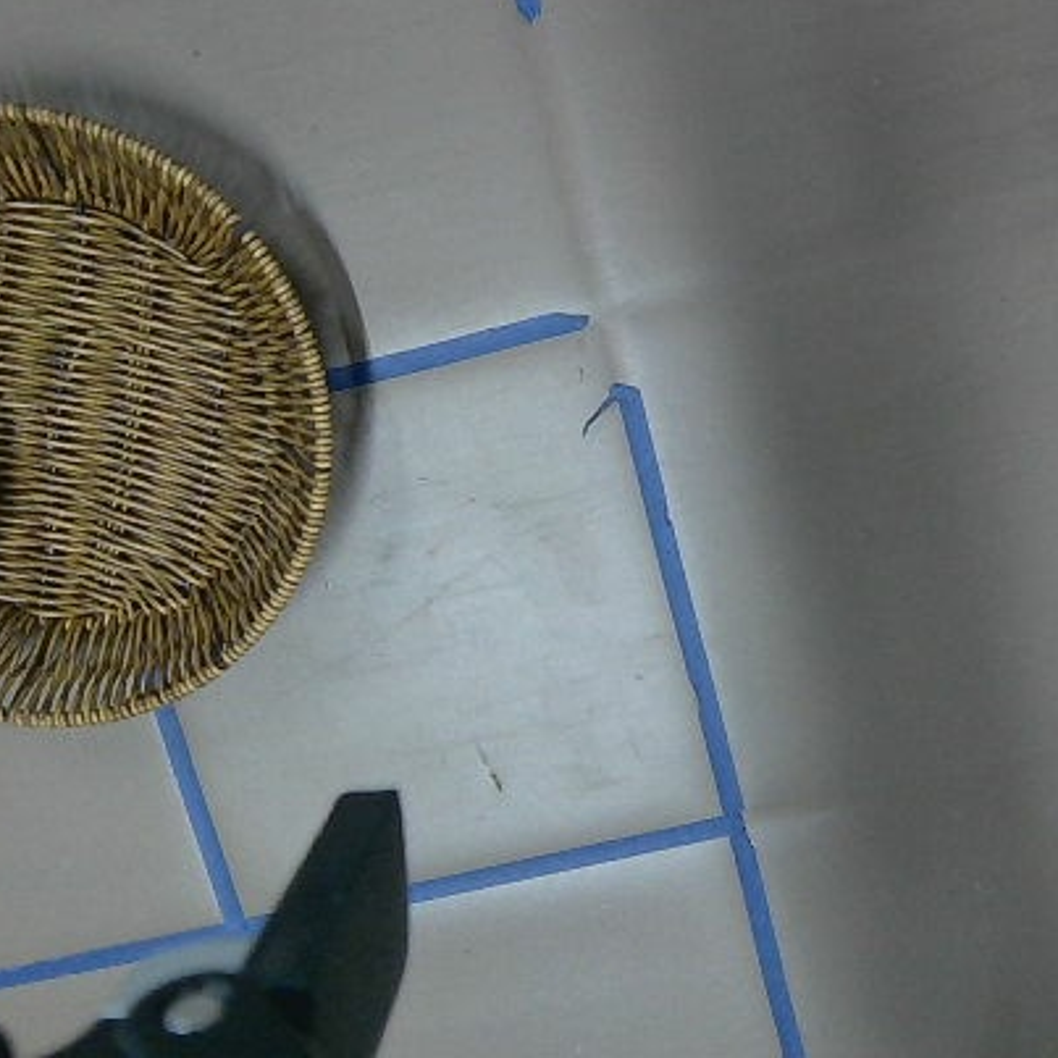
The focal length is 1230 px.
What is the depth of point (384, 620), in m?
0.529
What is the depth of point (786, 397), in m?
0.511
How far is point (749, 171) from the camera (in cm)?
49.1
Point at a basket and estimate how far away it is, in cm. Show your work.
Pixel: (27, 282)
Endpoints: (68, 114), (68, 723)
Size in pixels = 723 - 114 = 609 px
Physical size ≈ 24.4 cm
Distance = focal length * physical size / size in pixels = 1230 * 24.4 / 609 = 49.3 cm
